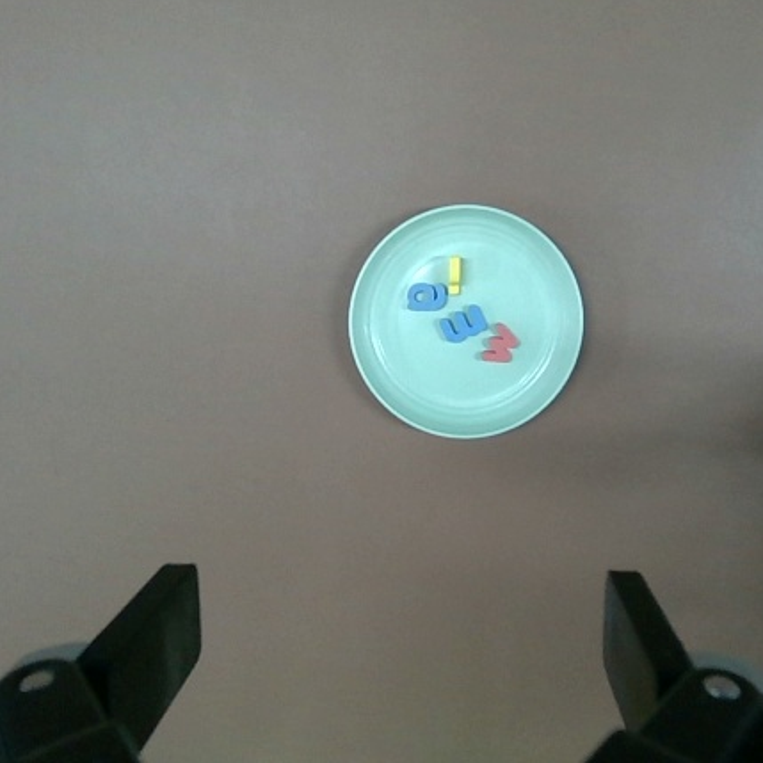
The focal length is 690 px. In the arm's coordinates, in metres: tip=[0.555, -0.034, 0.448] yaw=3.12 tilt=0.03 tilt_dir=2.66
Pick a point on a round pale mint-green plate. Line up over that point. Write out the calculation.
Round pale mint-green plate: pixel (431, 381)
Spot straight below the gripper: (421, 363)
Error right in the picture ≈ 0.007 m
Error up in the picture ≈ -0.017 m
Picture right, in the arm's axes = (cos(yaw), sin(yaw)) = (cos(3.12), sin(3.12)) = (-1.000, 0.022)
Picture up, in the arm's axes = (-sin(yaw), cos(yaw)) = (-0.022, -1.000)
Move = error right × picture right + error up × picture up = 0.007 × (-1.000, 0.022) + (-0.017) × (-0.022, -1.000) = (-0.007, 0.017) m
Goal = tip + move = (0.555, -0.034) + (-0.007, 0.017) = (0.548, -0.017) m
Distance to move = √((-0.007)² + 0.017²) = 0.018 m
Lined up before moving (within 0.02 m)? 0.018 < 0.02, so yes
